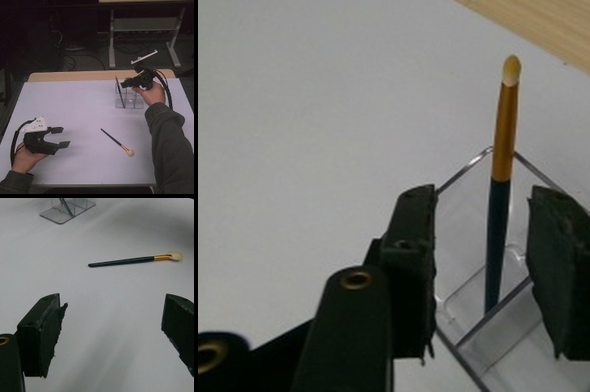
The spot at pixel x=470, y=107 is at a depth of 28 centimeters.
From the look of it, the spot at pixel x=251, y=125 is 35 centimeters from the camera.
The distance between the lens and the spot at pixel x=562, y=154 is 24 centimeters.
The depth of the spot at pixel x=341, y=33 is 37 centimeters.
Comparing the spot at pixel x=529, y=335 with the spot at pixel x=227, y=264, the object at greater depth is the spot at pixel x=227, y=264.
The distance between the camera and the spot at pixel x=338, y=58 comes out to 35 centimeters.
